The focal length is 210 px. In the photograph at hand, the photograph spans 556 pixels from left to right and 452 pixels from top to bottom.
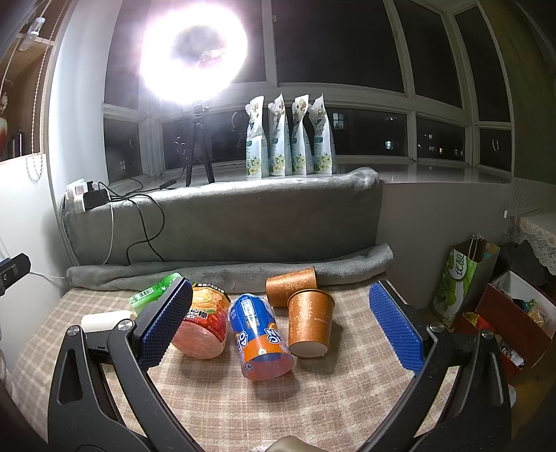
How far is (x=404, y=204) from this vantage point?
427mm

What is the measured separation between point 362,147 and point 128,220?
47.79 inches

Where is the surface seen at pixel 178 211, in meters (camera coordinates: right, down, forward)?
(-0.202, -0.017, 0.397)

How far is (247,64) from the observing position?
0.948 m

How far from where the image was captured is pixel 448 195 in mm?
430

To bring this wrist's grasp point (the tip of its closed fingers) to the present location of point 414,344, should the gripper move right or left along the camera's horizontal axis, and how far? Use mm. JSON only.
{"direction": "right", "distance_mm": 52}

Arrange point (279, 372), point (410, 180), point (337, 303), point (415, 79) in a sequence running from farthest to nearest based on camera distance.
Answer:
1. point (415, 79)
2. point (410, 180)
3. point (337, 303)
4. point (279, 372)

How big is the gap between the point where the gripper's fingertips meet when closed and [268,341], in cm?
13.7

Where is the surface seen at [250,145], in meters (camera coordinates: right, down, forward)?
(-0.078, -0.198, 0.548)

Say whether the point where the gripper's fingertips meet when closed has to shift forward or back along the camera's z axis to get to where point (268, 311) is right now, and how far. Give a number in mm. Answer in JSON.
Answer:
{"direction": "forward", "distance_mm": 149}

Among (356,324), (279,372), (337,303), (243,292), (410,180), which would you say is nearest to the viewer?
(279,372)

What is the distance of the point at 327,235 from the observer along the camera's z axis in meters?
0.435

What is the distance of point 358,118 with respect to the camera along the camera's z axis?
1105 millimetres

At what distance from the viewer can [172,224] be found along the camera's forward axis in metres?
0.404

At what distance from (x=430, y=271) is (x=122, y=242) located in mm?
824

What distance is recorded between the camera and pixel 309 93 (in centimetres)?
102.0

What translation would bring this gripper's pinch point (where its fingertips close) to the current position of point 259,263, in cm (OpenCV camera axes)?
(-3.9, 4.9, 28.0)

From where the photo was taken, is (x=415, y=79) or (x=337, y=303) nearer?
(x=337, y=303)

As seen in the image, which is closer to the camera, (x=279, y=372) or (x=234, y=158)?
(x=279, y=372)

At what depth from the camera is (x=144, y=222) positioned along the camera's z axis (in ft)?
1.300

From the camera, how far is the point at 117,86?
65.6 centimetres

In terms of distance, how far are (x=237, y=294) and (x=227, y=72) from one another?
0.488 meters

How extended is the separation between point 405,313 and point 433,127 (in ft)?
5.244

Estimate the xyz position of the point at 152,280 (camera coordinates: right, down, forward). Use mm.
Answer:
(-271, 129, 387)

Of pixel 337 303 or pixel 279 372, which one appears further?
pixel 337 303

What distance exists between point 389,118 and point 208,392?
1.470 meters

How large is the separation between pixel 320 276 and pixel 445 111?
156.5 centimetres
